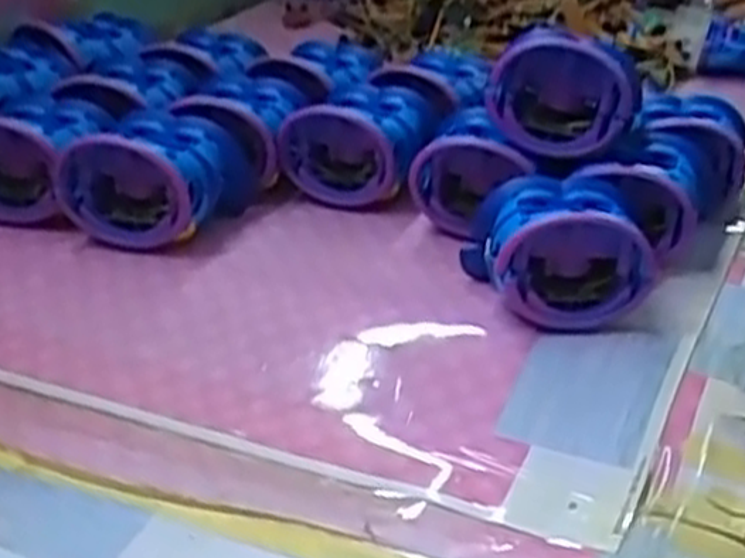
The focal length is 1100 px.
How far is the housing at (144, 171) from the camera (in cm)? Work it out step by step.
Endpoints: (69, 217), (237, 140)
Actual size: about 11.2 cm
Size in the image = sqrt((237 - 69)^2 + (217 - 140)^2) = 185 px
Depth = focal length * actual size / size in the image = 1100 * 11.2 / 185 = 66.6 cm
